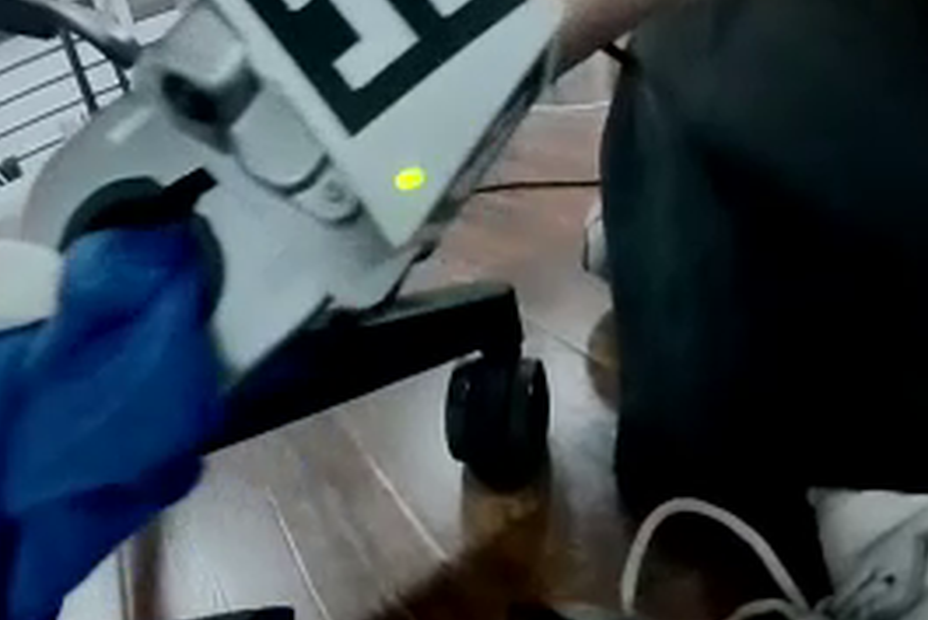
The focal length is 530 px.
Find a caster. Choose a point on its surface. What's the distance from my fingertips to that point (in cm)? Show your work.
Where the fingertips would meet: at (445, 603), depth ≈ 11.0 cm
Caster: at (502, 411), depth ≈ 23.7 cm
Forward = object depth - fingertip depth = 23.7 - 11.0 = 12.7 cm
Right of the fingertips ≈ 3.4 cm
Down from the fingertips ≈ -3.0 cm
Distance = √(forward² + right² + down²) = √(12.7² + 3.4² + (-3.0)²) = 13.5 cm
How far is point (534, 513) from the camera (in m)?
0.254
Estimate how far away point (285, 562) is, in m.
0.262
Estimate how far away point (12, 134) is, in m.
2.332
